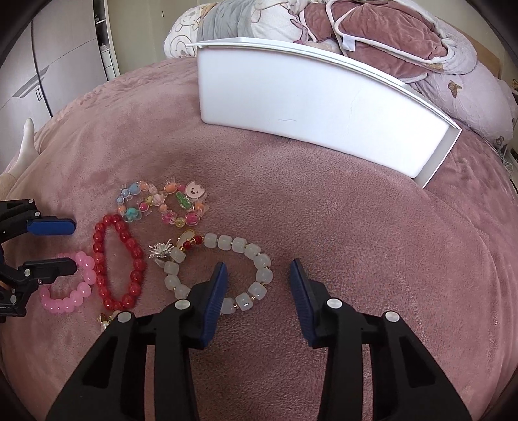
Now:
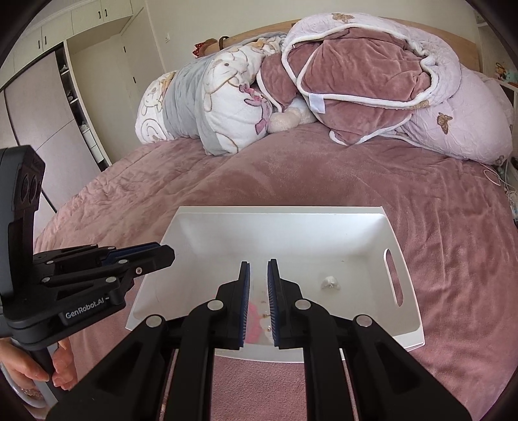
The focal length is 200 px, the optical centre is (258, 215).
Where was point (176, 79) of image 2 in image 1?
[219, 6]
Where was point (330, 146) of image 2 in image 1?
hidden
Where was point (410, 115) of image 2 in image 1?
[425, 74]
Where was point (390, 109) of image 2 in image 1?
[410, 63]
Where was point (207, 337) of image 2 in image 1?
on the gripper
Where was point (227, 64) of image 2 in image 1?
out of view
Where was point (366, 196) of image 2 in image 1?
hidden
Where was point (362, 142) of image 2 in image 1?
hidden
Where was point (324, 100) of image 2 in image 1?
[355, 42]
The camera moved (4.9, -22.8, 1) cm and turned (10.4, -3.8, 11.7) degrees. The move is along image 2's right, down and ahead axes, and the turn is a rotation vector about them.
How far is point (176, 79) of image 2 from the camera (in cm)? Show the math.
Match in image 1: (219, 6)
Lens distortion: too large to triangulate
Estimated depth ~ 76.4 cm
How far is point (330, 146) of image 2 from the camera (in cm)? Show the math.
Match in image 1: hidden, so can't triangulate
Estimated depth ~ 51.2 cm
